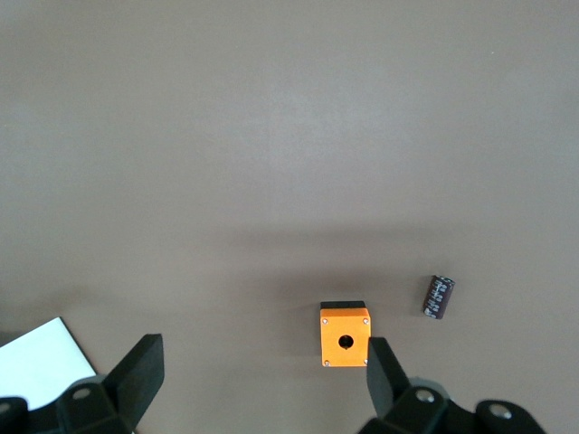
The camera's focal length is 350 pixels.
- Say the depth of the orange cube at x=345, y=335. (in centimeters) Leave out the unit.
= 52.8
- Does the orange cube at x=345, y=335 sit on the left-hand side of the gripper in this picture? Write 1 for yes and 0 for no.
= 0
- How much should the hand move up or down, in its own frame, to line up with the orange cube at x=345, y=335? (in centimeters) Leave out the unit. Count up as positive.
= -15.9
